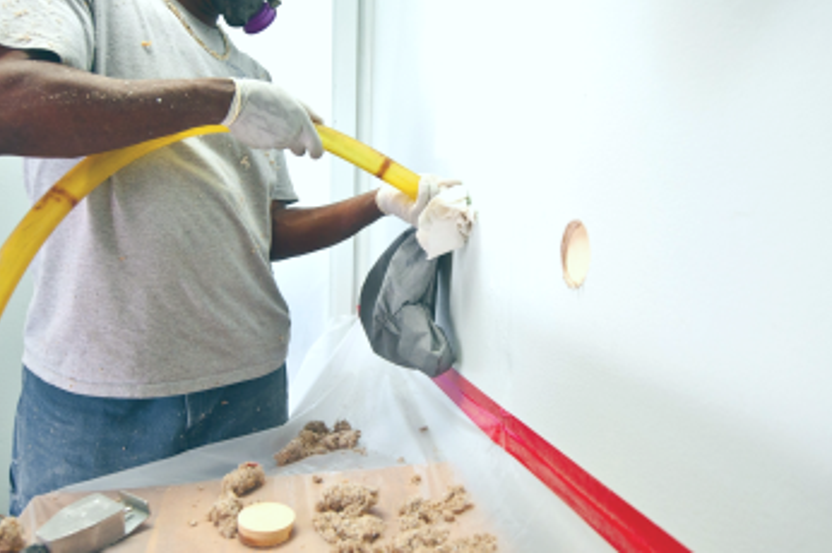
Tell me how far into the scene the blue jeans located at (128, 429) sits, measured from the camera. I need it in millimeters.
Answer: 1159 millimeters
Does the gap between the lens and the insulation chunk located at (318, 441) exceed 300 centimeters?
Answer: nope
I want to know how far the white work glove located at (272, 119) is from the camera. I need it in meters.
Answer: 1.019 meters
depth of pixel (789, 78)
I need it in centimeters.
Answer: 58.2 centimeters
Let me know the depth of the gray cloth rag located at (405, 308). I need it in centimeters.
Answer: 117.2 centimeters
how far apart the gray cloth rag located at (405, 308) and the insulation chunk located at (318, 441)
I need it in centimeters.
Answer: 26.4 centimeters
